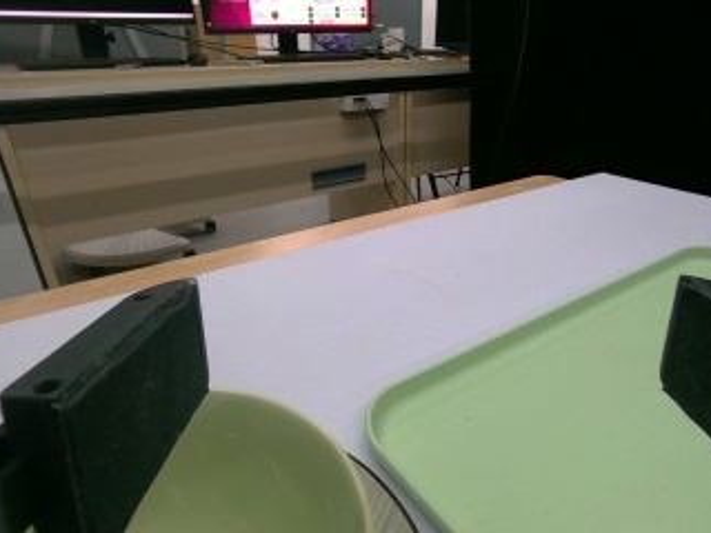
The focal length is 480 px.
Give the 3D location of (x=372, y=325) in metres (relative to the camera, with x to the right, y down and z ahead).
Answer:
(0.012, 0.040, 0.329)

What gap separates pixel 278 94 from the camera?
1.092m

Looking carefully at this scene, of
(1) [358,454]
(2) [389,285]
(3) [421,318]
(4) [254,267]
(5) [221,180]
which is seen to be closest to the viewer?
(1) [358,454]

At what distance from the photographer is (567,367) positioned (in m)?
0.276

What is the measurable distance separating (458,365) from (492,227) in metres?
0.257

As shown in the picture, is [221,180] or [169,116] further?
[221,180]

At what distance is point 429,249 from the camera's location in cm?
44.8

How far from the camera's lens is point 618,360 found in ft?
0.919

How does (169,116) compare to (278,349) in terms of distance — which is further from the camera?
(169,116)

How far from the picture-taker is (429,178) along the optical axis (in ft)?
7.028

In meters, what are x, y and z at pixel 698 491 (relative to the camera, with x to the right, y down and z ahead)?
(0.146, 0.096, 0.196)

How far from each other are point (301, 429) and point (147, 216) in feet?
4.199

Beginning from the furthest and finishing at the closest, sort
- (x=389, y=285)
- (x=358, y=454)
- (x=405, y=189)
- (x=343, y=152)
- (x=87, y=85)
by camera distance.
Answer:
1. (x=405, y=189)
2. (x=343, y=152)
3. (x=87, y=85)
4. (x=389, y=285)
5. (x=358, y=454)

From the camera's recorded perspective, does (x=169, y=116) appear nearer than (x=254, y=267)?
No

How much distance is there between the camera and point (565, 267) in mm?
402

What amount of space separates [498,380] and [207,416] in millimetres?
169

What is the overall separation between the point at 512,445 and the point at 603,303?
167 millimetres

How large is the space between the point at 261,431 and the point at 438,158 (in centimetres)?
168.7

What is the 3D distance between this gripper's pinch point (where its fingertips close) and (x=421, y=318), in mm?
228

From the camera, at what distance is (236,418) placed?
160mm

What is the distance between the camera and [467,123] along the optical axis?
175.5cm

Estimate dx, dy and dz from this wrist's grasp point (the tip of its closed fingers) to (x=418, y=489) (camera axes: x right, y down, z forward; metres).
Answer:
(0.010, 0.084, 0.082)

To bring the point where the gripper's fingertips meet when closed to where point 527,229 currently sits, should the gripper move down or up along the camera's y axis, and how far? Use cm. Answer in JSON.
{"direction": "up", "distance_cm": 4.4}

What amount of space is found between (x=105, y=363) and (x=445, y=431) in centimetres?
19.9

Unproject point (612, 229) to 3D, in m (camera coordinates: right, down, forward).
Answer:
(0.266, -0.038, 0.483)

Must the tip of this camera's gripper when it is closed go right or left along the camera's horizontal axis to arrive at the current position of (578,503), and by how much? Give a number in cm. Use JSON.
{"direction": "right", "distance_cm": 7.7}

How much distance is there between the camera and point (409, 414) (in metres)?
0.248
